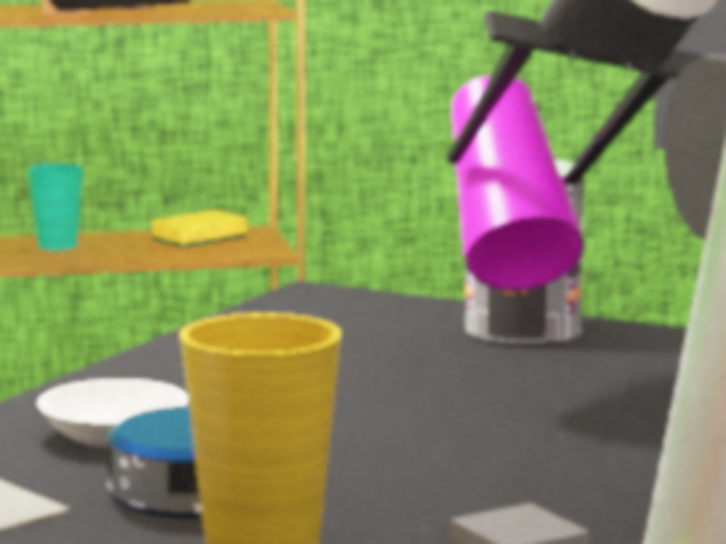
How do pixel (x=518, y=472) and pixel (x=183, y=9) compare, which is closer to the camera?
pixel (x=518, y=472)

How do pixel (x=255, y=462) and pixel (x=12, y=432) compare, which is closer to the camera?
pixel (x=255, y=462)

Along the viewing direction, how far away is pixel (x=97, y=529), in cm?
100.5

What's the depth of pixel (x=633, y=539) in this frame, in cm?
99.8

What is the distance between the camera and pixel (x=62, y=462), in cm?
110.5

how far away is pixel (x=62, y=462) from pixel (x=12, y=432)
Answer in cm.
6.3

